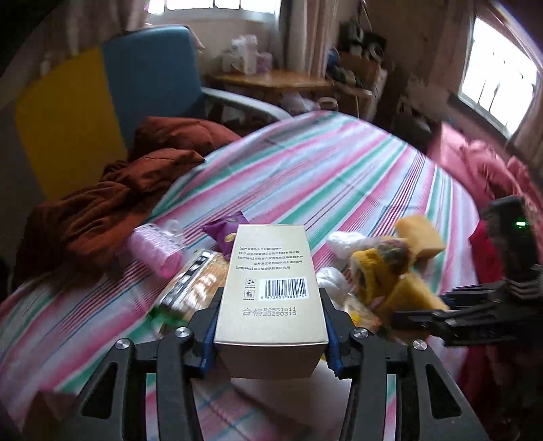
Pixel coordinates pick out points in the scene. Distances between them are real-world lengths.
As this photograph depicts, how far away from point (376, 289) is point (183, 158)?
32.2 cm

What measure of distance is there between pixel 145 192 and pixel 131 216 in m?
0.04

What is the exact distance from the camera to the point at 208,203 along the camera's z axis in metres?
0.29

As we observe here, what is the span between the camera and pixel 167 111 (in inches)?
24.97

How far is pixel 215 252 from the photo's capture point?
22.0 cm

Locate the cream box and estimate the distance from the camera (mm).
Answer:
(272, 288), 101 mm

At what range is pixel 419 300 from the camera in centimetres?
15.2

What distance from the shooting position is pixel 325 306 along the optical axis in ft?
0.32

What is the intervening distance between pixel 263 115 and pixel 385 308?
621mm

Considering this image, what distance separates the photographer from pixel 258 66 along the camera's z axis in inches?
34.56

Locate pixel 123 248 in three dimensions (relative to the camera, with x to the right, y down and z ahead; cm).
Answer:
(-19.6, 1.4, 22.8)

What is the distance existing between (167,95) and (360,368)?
90.8 centimetres

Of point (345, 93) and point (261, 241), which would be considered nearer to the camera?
point (261, 241)

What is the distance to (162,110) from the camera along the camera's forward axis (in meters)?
0.61

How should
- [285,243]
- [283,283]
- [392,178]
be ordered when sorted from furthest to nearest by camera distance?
1. [392,178]
2. [285,243]
3. [283,283]

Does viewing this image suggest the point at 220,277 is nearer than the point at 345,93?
Yes

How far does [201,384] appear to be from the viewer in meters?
0.15

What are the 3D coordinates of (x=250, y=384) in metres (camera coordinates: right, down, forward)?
(-0.017, 0.132, 0.153)
